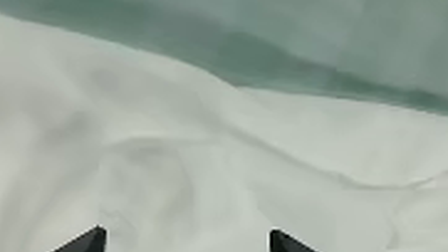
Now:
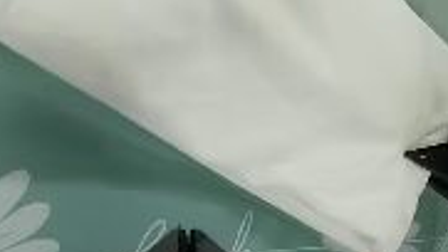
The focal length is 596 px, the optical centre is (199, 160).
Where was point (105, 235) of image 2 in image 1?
out of view
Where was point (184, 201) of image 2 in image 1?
out of view
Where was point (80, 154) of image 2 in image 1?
out of view
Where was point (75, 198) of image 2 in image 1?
out of view
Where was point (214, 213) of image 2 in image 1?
out of view
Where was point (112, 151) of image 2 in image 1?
out of view
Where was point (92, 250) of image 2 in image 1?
out of view
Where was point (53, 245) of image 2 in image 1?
out of view
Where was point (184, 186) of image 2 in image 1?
out of view
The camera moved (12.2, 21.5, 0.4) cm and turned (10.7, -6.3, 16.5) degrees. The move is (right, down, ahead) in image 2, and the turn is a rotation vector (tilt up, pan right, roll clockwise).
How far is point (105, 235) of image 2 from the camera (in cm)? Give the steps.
Same point in image 1: out of view, so can't triangulate
Depth by eye ≈ 30.1 cm
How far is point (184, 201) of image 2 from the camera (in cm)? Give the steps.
Same point in image 1: out of view, so can't triangulate
Depth by eye ≈ 33.0 cm
